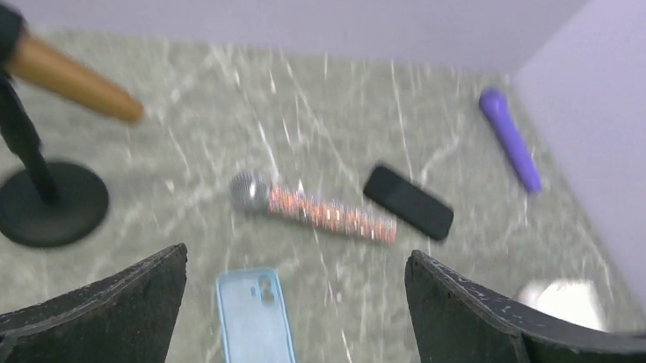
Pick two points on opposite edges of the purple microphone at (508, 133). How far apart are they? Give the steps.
Physical span ~ 23.4 cm
Edges: (486, 89), (537, 191)
Apparent span = sqrt((537 - 486)**2 + (191 - 89)**2) = 114 px
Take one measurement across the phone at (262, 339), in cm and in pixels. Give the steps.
Physical span ~ 7.7 cm
Edges: (223, 345), (291, 336)
Apparent span = sqrt((291 - 223)**2 + (345 - 336)**2) = 69 px
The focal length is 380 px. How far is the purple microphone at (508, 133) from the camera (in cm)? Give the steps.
Depth = focal length * physical span / apparent span = 380 * 23.4 / 114 = 78.0 cm
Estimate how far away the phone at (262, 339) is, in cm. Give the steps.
Depth = focal length * physical span / apparent span = 380 * 7.7 / 69 = 42.4 cm
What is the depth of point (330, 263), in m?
0.509
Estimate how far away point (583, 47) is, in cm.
77.5
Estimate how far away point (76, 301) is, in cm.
9.0
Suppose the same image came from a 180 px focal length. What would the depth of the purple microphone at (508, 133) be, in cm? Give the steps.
Depth = focal length * physical span / apparent span = 180 * 23.4 / 114 = 36.9 cm
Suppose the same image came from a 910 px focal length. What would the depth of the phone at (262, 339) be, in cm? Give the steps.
Depth = focal length * physical span / apparent span = 910 * 7.7 / 69 = 101.6 cm
